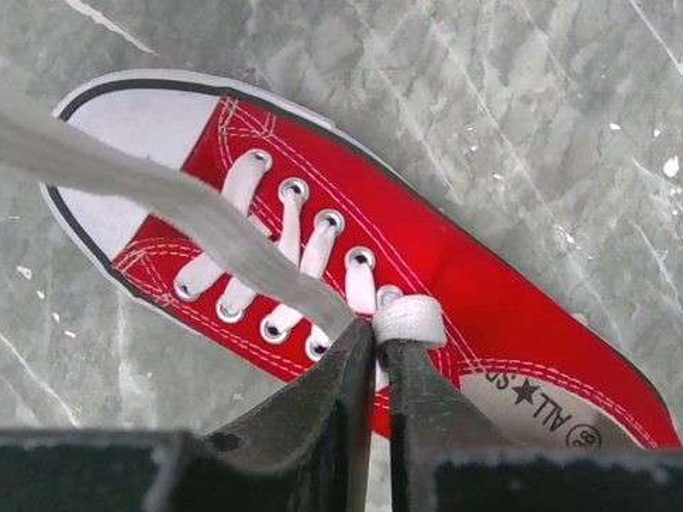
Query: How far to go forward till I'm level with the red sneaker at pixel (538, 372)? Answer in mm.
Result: Approx. 15 mm.
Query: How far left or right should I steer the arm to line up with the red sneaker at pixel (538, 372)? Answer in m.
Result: Just about 0.048 m right.
